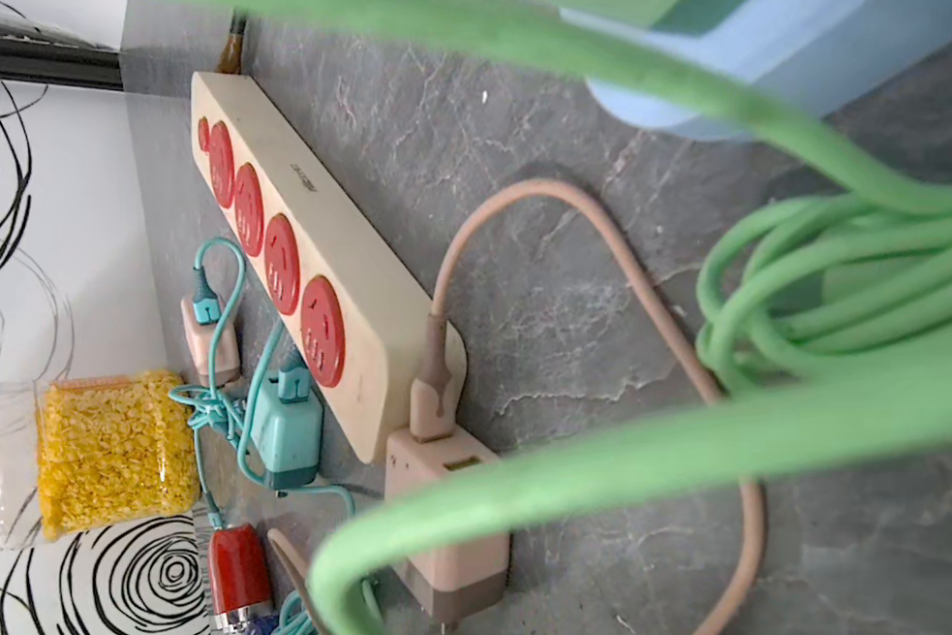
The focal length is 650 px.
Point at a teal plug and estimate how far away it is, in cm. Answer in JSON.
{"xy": [285, 422], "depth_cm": 31.8}
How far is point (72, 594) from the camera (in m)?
0.69
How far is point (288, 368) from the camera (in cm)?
31.1
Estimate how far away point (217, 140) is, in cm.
30.7
